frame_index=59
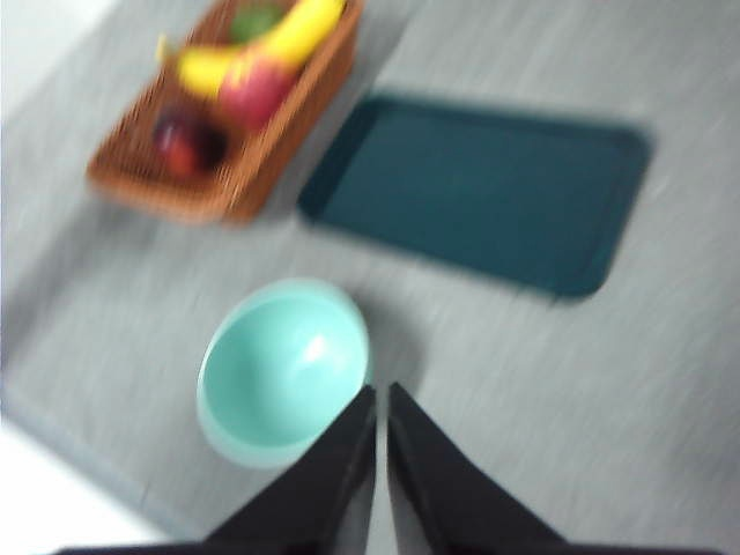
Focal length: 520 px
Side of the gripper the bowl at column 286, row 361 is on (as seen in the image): left
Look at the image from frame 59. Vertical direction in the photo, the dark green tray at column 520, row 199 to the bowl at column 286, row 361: down.
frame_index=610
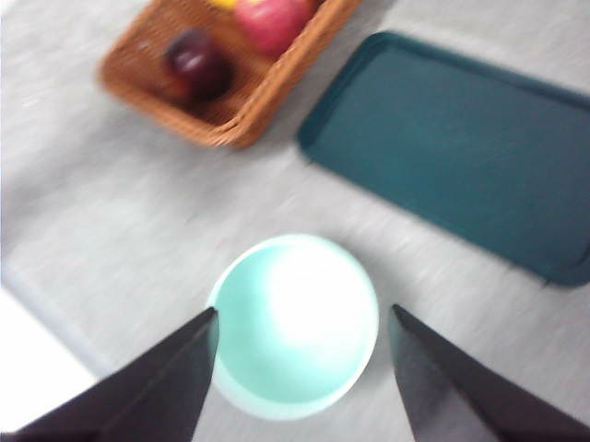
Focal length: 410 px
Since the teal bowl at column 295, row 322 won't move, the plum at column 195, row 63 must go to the right in the image to meet it.
